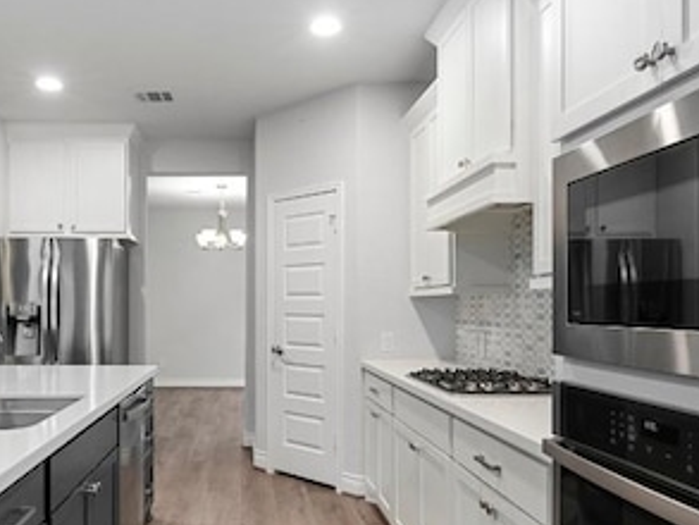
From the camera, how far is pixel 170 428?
6.96 m

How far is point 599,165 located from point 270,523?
316 cm

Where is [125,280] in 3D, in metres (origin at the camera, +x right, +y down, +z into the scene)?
(-1.85, 0.15, 5.60)

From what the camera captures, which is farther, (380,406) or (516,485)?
(380,406)

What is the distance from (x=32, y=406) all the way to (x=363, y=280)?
2.55 meters

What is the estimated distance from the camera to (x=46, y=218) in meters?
5.39

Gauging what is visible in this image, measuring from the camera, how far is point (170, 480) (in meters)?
4.82

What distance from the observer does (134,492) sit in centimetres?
314

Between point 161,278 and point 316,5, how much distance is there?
289 inches

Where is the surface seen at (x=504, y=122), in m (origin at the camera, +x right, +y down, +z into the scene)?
(0.58, -0.53, 2.88)

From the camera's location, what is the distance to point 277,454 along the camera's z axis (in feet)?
16.9

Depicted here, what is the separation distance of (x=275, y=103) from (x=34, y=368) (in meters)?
2.66

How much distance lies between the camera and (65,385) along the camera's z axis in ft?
9.49

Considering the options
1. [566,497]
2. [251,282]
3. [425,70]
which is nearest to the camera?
[566,497]

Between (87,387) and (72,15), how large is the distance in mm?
1946

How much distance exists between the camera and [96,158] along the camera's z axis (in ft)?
18.0

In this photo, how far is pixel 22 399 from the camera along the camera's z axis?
2.55 meters

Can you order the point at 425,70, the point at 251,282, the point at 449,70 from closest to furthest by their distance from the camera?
the point at 449,70 < the point at 425,70 < the point at 251,282

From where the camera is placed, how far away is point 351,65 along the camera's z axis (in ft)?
14.7

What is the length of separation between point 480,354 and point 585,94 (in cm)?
272

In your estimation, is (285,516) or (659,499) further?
(285,516)

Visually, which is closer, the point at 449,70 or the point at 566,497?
the point at 566,497

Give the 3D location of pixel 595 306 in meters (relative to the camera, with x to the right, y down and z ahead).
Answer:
(0.45, 0.09, 1.40)
